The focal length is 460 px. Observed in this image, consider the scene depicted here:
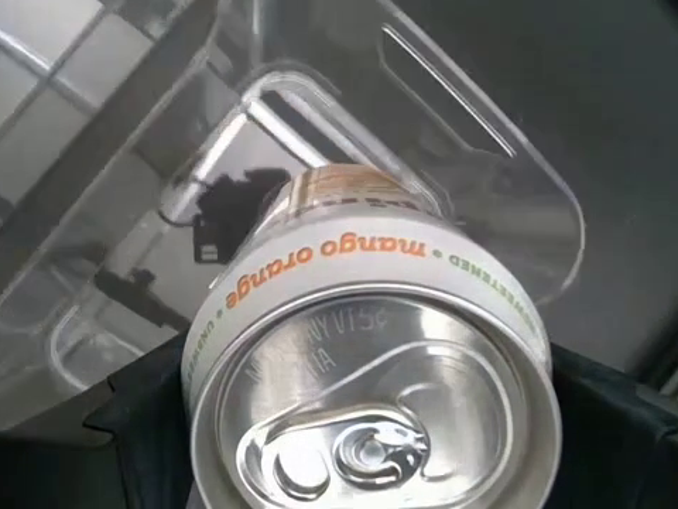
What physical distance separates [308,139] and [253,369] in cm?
20.7

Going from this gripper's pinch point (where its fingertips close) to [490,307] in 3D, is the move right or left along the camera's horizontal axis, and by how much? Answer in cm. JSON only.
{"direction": "right", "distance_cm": 2.0}

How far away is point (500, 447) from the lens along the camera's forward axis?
7.8 cm

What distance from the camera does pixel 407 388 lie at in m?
0.076

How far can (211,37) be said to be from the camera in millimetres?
244

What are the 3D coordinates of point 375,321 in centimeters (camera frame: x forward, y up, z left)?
(7.2, -1.1, -0.6)

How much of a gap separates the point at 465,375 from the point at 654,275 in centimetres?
29.9

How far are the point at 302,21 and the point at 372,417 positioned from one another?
0.236m

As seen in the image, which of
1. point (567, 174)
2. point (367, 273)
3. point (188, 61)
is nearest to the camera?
point (367, 273)

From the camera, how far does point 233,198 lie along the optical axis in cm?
25.9

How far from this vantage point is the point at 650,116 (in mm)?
294

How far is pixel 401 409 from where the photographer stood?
0.076 m

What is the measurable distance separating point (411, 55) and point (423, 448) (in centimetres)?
23.8

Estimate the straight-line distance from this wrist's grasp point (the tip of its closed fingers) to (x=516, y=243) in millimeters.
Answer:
213

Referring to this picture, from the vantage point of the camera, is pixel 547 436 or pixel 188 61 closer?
pixel 547 436

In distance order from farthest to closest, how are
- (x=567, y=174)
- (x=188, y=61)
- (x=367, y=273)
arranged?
(x=567, y=174), (x=188, y=61), (x=367, y=273)

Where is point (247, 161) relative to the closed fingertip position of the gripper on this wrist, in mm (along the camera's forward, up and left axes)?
(148, 72, 55)

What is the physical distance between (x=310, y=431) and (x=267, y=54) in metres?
0.227

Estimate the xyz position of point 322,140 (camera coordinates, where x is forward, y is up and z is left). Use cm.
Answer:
(26.3, 6.5, 1.0)

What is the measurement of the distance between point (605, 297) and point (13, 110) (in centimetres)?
37.0

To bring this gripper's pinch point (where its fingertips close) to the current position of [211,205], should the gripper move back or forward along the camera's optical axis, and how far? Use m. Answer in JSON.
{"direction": "forward", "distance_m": 0.148}

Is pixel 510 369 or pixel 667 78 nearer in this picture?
pixel 510 369

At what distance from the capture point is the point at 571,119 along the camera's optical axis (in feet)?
0.937

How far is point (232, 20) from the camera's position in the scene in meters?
0.245

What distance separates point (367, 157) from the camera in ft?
0.880

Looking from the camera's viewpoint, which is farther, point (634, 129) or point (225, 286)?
point (634, 129)

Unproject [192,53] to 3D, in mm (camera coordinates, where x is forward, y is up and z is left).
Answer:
(244, 110, 80)
